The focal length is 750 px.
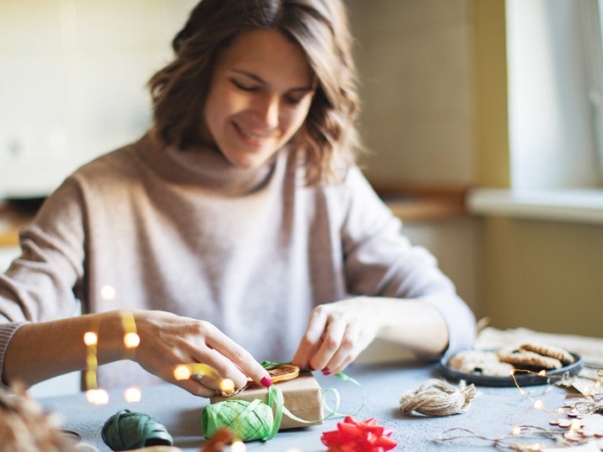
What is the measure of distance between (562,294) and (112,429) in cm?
122

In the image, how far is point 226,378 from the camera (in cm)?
88

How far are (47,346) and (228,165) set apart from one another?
51cm

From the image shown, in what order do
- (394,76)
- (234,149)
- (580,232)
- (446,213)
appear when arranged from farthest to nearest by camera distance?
(394,76), (446,213), (580,232), (234,149)

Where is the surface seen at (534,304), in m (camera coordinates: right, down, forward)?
(0.57, 0.19, 1.84)

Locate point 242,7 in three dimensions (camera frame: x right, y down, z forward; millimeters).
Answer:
(-94, -351, 1202)

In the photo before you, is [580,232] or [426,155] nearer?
[580,232]

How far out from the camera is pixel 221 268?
1.35m

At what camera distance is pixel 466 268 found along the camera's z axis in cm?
209

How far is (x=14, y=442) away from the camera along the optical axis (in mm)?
562

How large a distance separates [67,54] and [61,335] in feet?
5.23

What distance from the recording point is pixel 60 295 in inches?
46.3

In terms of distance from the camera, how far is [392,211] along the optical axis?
2065 millimetres

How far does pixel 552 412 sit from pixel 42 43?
77.9 inches

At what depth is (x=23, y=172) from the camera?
2.34 m

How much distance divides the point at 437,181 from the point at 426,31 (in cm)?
46

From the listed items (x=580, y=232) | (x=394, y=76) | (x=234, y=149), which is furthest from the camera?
(x=394, y=76)

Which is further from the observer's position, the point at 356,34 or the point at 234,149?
the point at 356,34

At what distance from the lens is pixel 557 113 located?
75.0 inches

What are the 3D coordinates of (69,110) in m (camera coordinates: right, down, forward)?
(-0.73, -0.37, 2.37)

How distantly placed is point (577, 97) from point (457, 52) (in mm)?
382

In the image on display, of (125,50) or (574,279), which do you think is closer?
(574,279)

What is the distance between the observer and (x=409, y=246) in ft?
4.77
